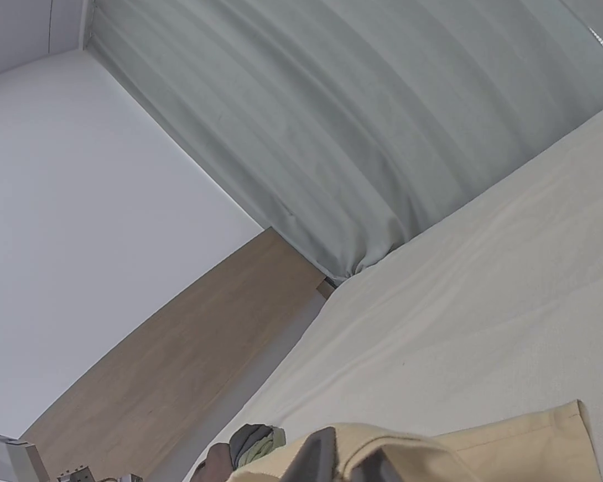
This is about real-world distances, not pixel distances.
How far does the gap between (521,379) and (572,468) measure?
111 mm

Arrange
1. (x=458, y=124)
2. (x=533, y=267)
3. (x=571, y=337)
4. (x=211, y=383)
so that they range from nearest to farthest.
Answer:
(x=571, y=337) < (x=533, y=267) < (x=458, y=124) < (x=211, y=383)

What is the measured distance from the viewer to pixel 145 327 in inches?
38.80

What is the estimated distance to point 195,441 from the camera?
0.823 meters

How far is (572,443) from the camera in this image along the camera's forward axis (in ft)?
0.365

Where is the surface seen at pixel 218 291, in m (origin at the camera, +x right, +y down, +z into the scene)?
(-0.353, 0.205, 1.194)

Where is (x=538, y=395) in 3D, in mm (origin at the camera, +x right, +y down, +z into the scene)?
(202, 128, 172)

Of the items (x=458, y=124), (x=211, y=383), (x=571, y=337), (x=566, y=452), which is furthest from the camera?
(x=211, y=383)

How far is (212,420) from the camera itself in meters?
0.889

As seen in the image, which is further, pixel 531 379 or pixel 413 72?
pixel 413 72

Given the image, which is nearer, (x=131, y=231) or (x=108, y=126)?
(x=131, y=231)

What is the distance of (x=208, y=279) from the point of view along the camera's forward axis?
1205 mm

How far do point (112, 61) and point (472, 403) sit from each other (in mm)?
2377

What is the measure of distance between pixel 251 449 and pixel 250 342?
66.3cm

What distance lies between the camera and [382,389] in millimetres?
387

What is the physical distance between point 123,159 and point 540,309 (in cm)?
175.7

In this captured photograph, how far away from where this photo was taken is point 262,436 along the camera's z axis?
49.8 centimetres

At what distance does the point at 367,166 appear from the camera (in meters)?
1.078

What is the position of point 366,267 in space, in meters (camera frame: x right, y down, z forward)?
(0.297, 0.120, 1.288)

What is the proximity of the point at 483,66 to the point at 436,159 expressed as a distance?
0.343 metres

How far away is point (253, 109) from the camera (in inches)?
48.64

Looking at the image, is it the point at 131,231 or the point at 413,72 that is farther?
the point at 131,231

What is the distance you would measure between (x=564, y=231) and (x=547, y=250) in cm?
4.4
